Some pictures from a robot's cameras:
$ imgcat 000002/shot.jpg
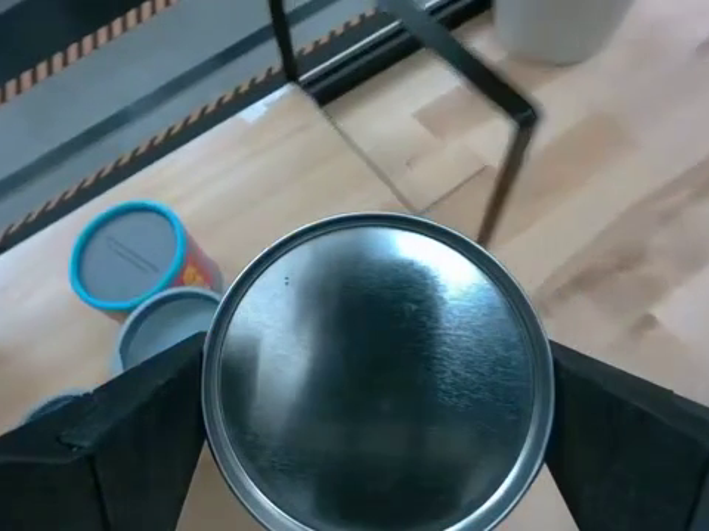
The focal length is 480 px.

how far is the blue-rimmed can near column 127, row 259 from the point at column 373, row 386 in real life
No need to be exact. 190mm.
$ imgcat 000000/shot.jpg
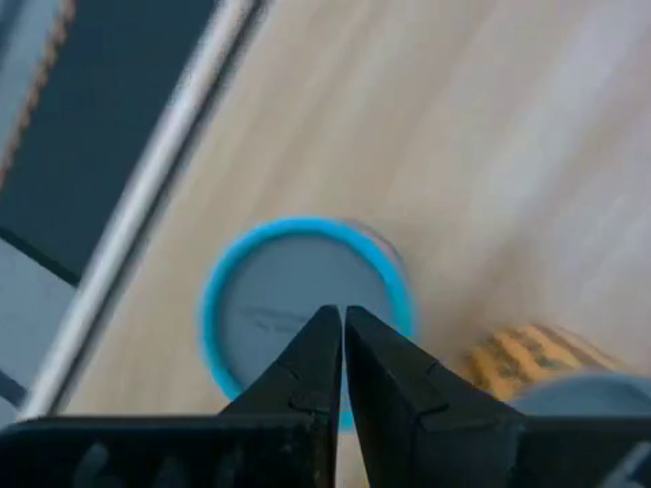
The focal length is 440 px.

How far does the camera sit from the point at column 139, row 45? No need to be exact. 1083mm.
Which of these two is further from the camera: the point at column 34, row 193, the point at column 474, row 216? The point at column 34, row 193.
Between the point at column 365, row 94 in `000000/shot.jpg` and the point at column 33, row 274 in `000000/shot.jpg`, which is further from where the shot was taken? The point at column 33, row 274 in `000000/shot.jpg`.
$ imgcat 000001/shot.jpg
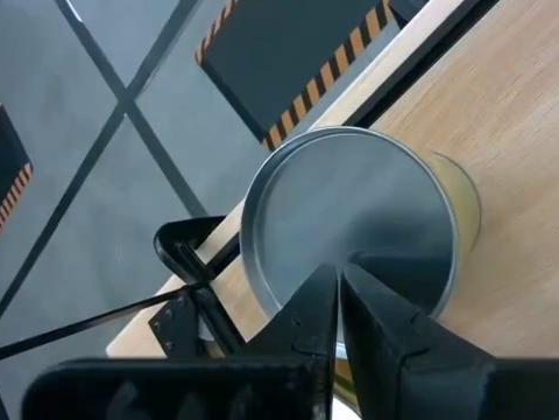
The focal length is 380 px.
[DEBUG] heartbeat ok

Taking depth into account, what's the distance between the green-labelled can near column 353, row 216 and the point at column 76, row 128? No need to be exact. 1921mm.
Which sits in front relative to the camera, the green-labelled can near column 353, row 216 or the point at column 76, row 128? The green-labelled can near column 353, row 216.
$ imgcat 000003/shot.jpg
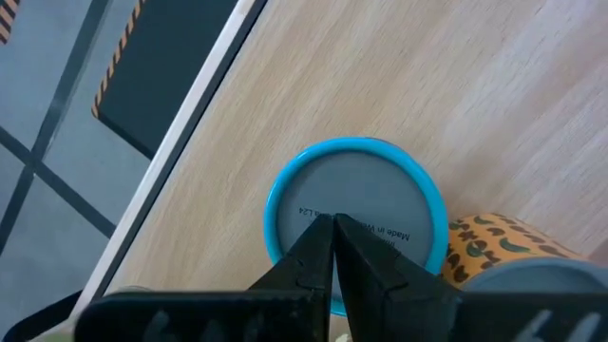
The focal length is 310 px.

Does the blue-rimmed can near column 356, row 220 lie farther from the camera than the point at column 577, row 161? No.
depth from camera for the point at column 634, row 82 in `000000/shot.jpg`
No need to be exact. 159mm.
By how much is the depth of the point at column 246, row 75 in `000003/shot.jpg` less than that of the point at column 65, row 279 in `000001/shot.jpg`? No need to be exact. 1736mm.
